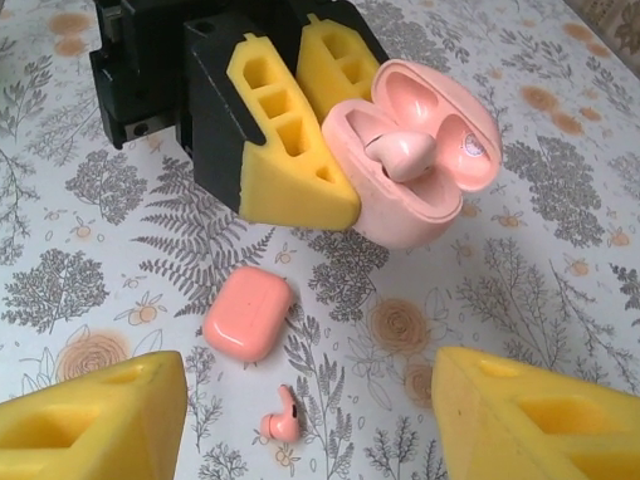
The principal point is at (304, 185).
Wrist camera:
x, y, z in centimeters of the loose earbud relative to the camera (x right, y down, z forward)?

(-1.2, 13.2, 27.0)

